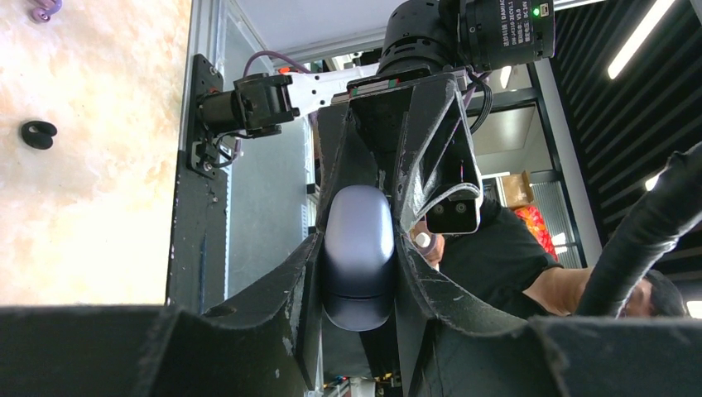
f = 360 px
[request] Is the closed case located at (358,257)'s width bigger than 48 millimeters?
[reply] No
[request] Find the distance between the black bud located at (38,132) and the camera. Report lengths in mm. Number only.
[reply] 308
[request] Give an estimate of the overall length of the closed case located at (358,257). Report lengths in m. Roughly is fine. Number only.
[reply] 0.05
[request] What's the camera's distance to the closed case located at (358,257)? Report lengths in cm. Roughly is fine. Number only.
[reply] 12
